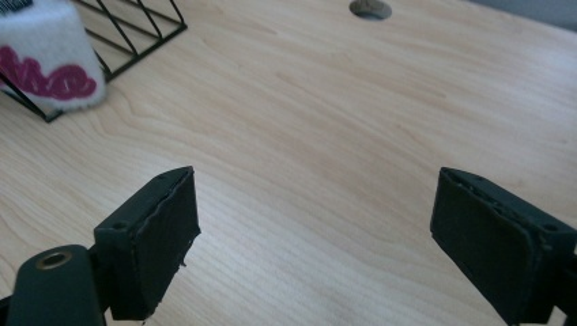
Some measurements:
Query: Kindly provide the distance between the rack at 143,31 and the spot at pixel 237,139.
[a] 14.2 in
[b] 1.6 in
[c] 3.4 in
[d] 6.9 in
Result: [d]
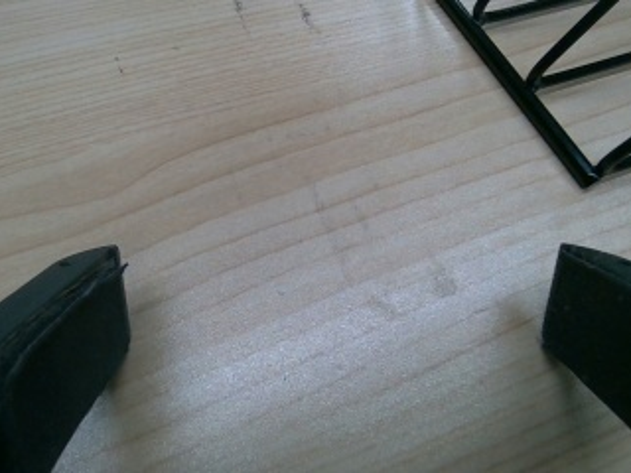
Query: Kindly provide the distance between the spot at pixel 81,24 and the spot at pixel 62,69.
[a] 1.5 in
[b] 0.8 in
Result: [b]
